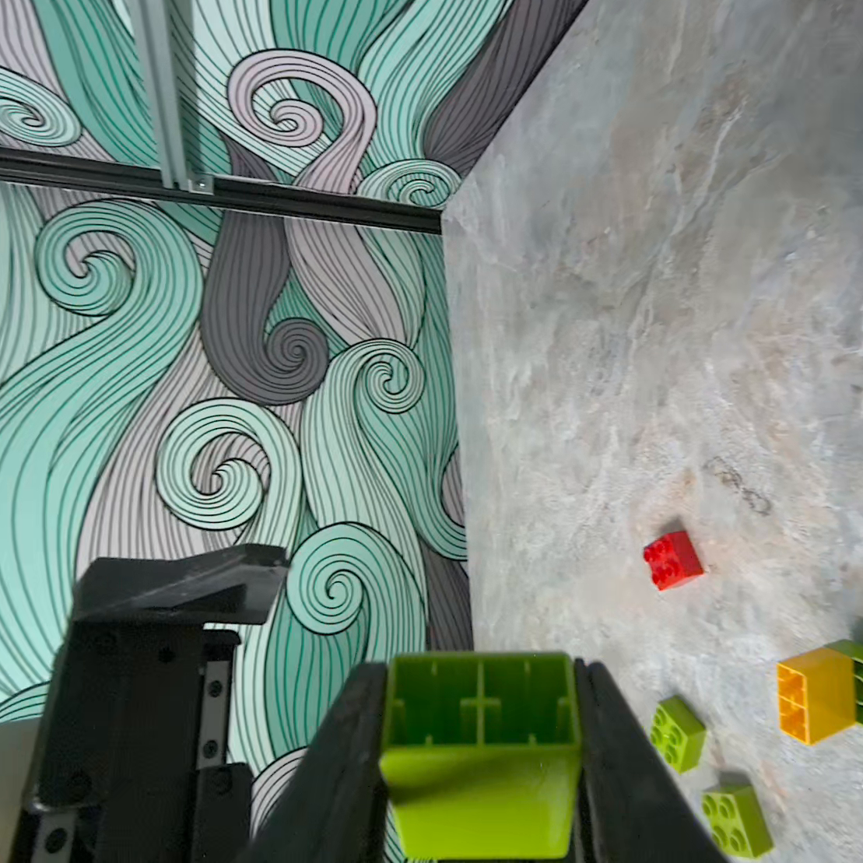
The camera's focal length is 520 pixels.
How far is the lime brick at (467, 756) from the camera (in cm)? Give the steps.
Real span ≈ 2.9 cm
Edges: (381, 756), (580, 756)
Span in pixels = 580 − 381 = 199 px
Depth = focal length × real span ÷ span in pixels = 520 × 2.9 ÷ 199 = 7.6 cm
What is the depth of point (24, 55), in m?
0.549
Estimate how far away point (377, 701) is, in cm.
8.3
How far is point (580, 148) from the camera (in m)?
0.492
